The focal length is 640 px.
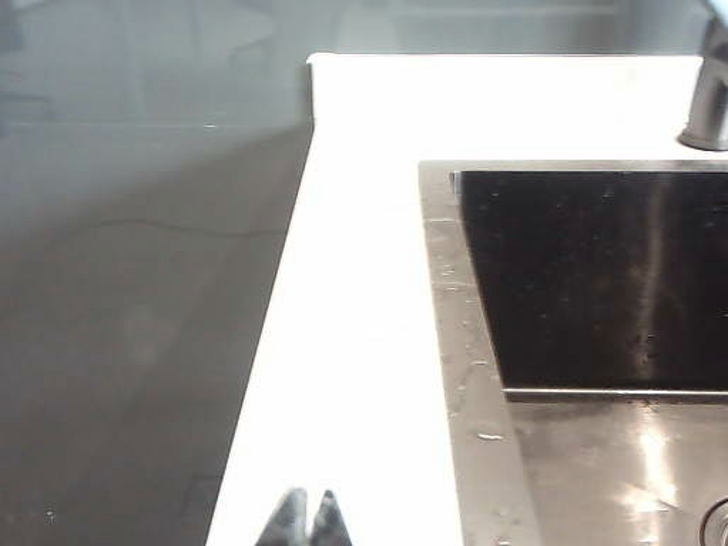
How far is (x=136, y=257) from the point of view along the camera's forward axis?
2.272 ft

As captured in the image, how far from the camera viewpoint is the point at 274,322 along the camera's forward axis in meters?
0.306

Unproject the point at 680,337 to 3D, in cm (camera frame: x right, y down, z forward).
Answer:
(27.1, 5.5, 55.3)

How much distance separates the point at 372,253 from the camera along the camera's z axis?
1.207 feet

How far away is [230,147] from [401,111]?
0.558 ft

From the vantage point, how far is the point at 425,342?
0.291 meters

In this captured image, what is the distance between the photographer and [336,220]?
1.338 feet

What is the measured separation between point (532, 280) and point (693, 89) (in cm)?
23.2

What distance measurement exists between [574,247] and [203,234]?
0.375m

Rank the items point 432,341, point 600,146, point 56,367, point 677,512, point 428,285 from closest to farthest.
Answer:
1. point 432,341
2. point 428,285
3. point 677,512
4. point 600,146
5. point 56,367

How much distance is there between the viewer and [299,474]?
0.226 meters

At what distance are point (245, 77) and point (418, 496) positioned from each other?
1.554 feet

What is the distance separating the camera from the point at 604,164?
49.2cm

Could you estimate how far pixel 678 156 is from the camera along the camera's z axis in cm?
52.6

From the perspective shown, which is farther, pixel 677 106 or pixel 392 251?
pixel 677 106

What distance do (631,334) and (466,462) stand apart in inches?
14.97

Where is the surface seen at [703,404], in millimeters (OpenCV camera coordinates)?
(298, 115, 570)

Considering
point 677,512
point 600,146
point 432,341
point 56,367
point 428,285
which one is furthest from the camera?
point 56,367

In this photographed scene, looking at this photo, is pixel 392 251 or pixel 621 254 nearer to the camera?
pixel 392 251

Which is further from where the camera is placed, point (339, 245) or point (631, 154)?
point (631, 154)

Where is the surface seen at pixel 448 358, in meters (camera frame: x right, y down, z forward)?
(0.036, 0.037, 0.280)

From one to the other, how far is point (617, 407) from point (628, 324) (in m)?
0.075

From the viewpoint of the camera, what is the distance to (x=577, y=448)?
52.7 cm
